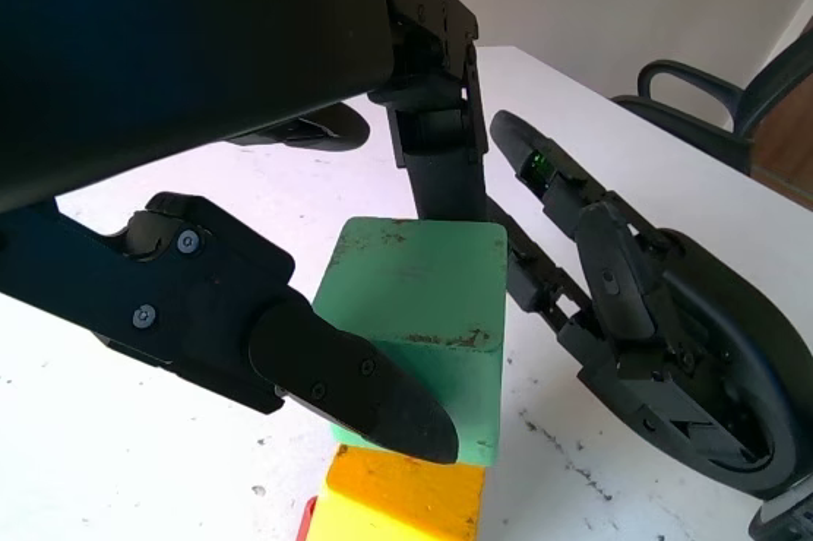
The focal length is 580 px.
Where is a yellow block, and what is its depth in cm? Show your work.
Pixel: (389, 509)
Endpoints: (317, 502), (476, 527)
Apparent size = √((476 - 317)² + (527 - 502)²) = 161 px
Actual size ≈ 4.8 cm
Depth = focal length × actual size / apparent size = 580 × 4.8 / 161 = 17.3 cm
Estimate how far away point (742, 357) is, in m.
0.194
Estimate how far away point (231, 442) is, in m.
0.286
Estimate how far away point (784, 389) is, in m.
0.186
